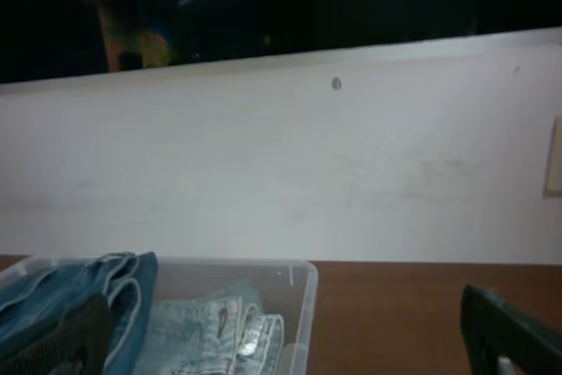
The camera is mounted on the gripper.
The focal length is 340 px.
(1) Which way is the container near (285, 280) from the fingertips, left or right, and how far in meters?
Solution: 0.015 metres right
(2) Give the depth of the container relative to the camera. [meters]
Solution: Approximately 0.392 metres
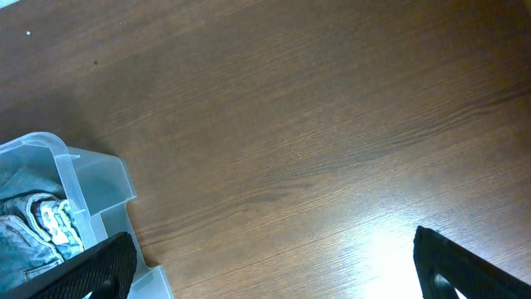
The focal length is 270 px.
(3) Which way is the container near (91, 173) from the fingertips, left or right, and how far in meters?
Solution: 0.189 metres left
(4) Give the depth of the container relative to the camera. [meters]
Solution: Approximately 0.292 metres
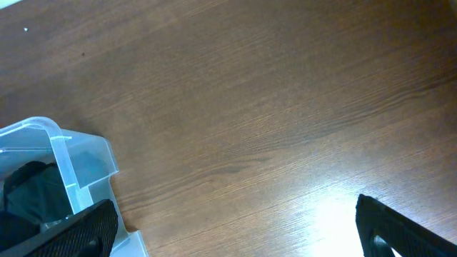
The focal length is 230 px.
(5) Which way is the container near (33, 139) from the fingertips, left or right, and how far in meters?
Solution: 0.248 metres left
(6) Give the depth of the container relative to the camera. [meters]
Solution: Approximately 0.294 metres
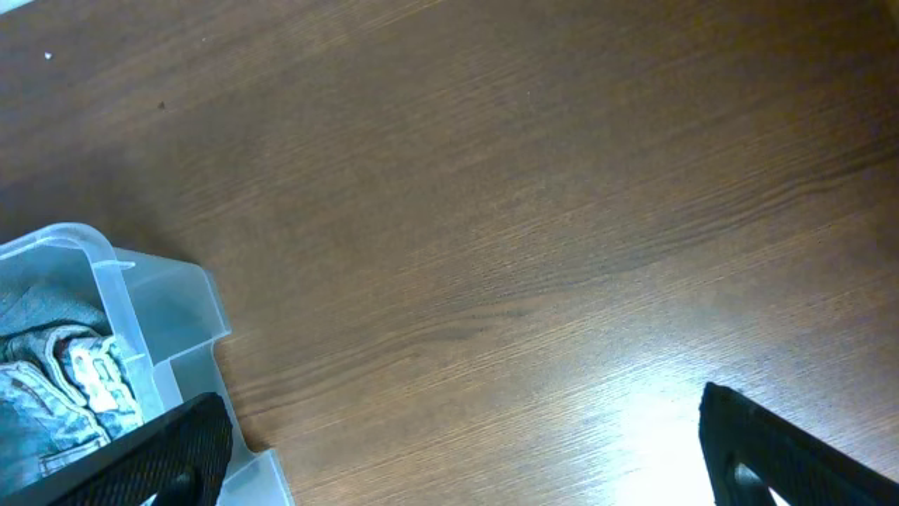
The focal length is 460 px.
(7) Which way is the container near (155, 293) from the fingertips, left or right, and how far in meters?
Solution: 0.189 metres left
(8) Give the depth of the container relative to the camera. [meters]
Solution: Approximately 0.292 metres
